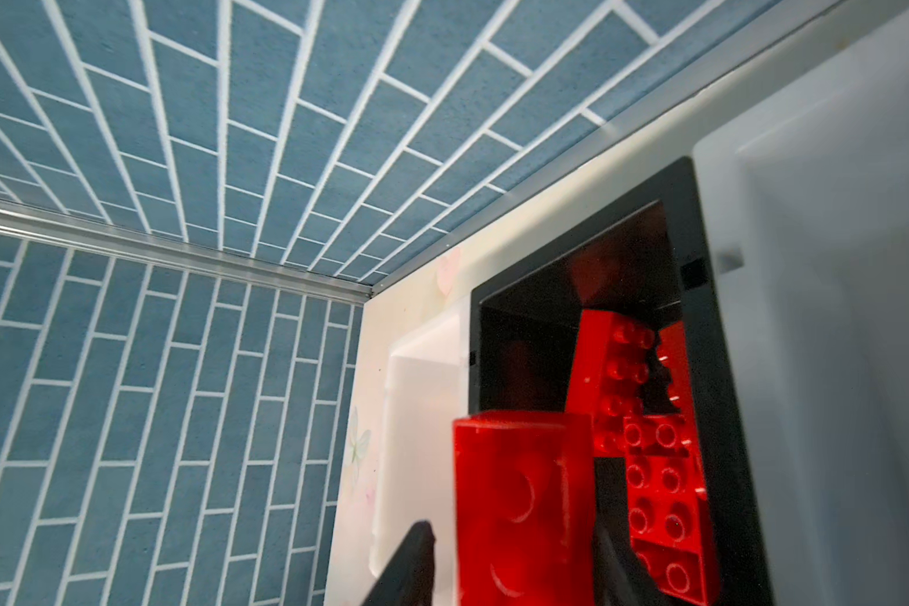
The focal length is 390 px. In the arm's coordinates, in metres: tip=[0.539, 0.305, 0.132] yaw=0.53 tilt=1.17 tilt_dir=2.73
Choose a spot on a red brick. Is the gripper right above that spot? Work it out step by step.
Red brick: pixel (519, 529)
Spot straight below the gripper: (685, 519)
Gap right in the image ≈ 0.013 m, after correcting for the viewing angle (in raw pixels, the point is left of the landing spot)
Gap up in the image ≈ 0.003 m
Image right, in the arm's axes = (cos(yaw), sin(yaw)) = (cos(0.53), sin(0.53)) = (0.863, 0.506)
Image up, in the arm's axes = (-sin(yaw), cos(yaw)) = (-0.506, 0.863)
Move = gap right × image right + gap up × image up = 0.013 × (0.863, 0.506) + 0.003 × (-0.506, 0.863) = (0.010, 0.009) m
Goal = tip + move = (0.539, 0.305) + (0.010, 0.009) = (0.549, 0.314) m
Length of the move = √(0.010² + 0.009²) = 0.013 m
Lined up (within 0.02 m)? 0.013 < 0.02, so yes
